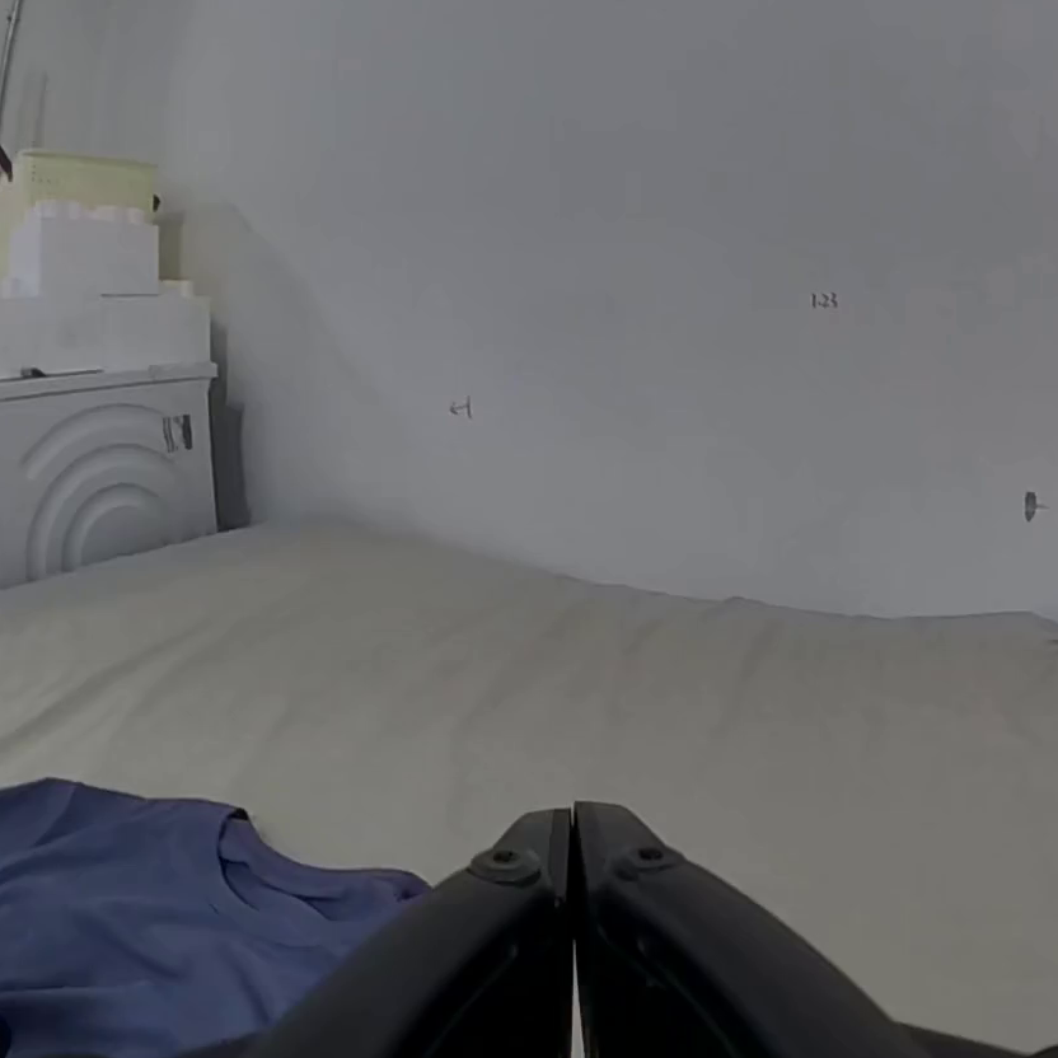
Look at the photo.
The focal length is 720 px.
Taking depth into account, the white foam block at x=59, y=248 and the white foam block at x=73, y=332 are 16.7 centimetres apart.
